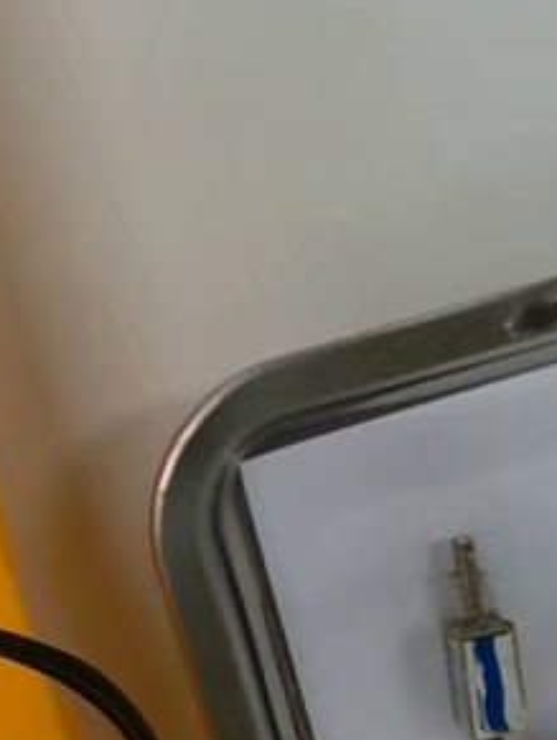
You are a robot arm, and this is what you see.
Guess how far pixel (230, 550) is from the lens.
25.0 centimeters

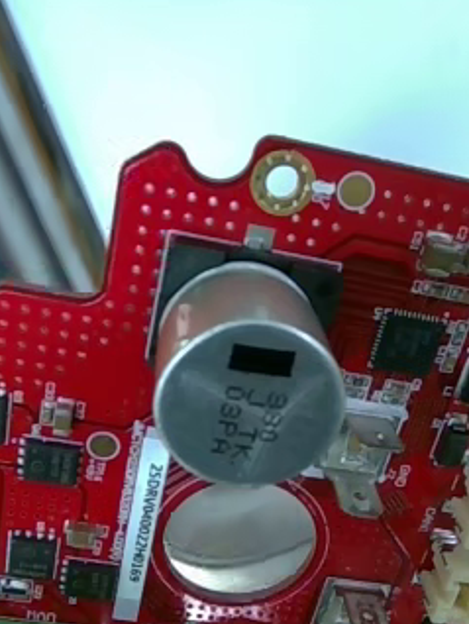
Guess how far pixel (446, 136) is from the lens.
19.0 centimeters

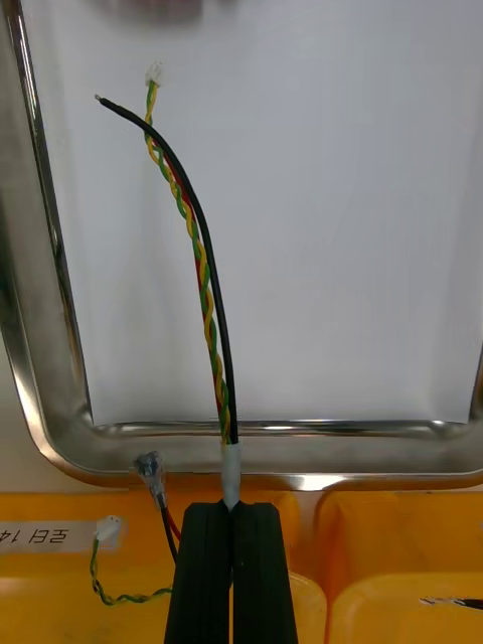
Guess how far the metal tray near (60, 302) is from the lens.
19.6 centimeters

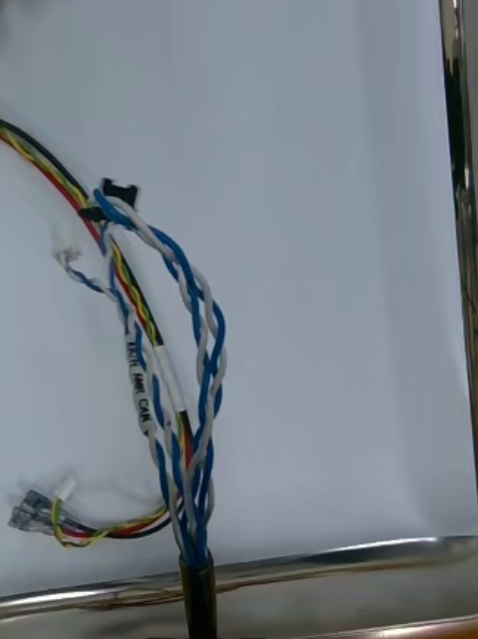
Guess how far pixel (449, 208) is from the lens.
19.2 centimeters

